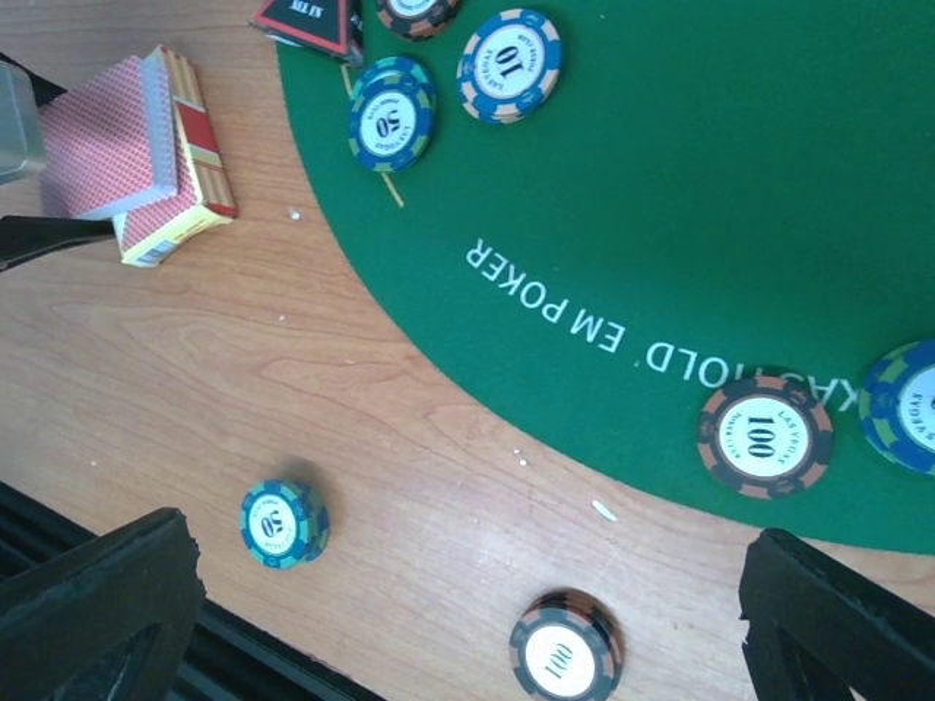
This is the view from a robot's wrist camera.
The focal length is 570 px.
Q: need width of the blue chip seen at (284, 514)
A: 0.043 m
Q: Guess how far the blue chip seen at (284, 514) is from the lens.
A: 0.255 m
